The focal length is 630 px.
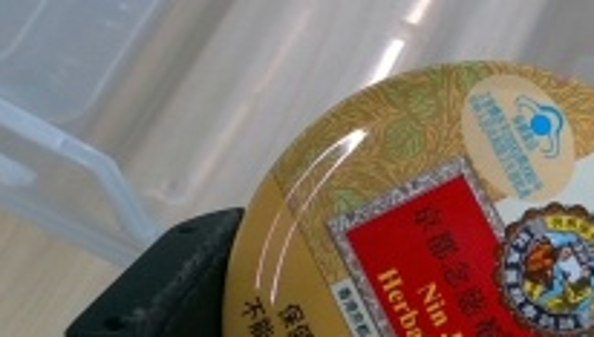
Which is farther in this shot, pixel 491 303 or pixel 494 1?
pixel 494 1

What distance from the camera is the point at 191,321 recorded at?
78 millimetres

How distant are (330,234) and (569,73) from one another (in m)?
0.210

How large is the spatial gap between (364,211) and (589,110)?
0.032 m

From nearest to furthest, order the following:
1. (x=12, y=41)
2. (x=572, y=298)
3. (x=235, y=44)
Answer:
(x=572, y=298)
(x=235, y=44)
(x=12, y=41)

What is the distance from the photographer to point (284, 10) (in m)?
0.292

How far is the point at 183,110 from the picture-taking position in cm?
28.5

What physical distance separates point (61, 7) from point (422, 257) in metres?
0.282

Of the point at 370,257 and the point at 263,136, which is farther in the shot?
the point at 263,136

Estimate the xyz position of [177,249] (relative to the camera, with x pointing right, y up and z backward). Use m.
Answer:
(-0.015, -0.011, -0.086)

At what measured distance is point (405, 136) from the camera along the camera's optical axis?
81mm

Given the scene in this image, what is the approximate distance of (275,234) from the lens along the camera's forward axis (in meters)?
0.082

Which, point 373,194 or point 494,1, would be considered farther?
point 494,1

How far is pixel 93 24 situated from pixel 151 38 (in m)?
0.029

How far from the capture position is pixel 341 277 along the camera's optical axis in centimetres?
7.9

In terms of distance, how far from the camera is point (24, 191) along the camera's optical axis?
18.4 cm

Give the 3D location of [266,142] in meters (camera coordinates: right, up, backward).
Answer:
(-0.011, 0.011, -0.271)

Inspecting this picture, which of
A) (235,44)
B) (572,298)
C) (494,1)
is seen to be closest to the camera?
(572,298)

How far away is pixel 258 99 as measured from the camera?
27.9cm

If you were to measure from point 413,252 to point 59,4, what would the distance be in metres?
0.283

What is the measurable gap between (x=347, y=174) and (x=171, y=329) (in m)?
0.028

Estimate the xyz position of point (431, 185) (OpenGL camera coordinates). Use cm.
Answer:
(1.7, -0.2, -7.8)

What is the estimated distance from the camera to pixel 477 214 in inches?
3.01
